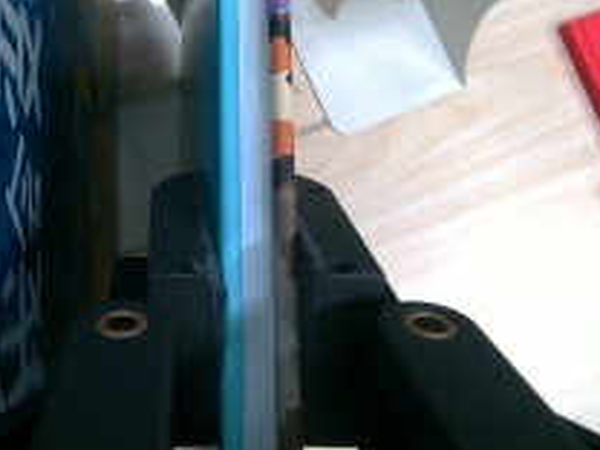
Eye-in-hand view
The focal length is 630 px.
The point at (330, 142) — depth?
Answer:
Approximately 36.6 centimeters.
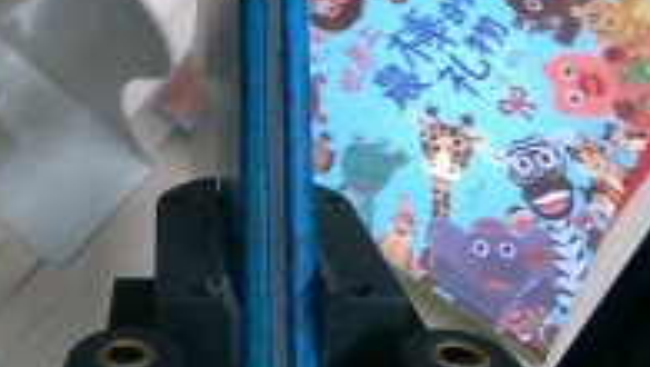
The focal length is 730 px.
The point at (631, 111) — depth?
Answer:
Approximately 49.5 centimeters.
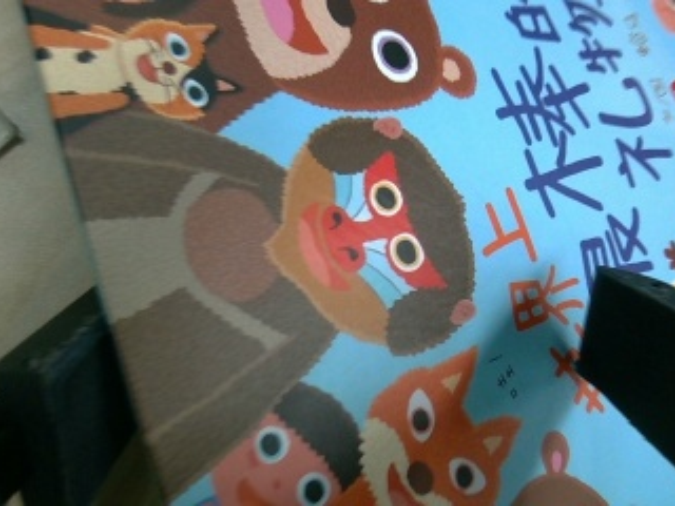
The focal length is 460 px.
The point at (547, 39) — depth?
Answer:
Approximately 11.1 centimeters.
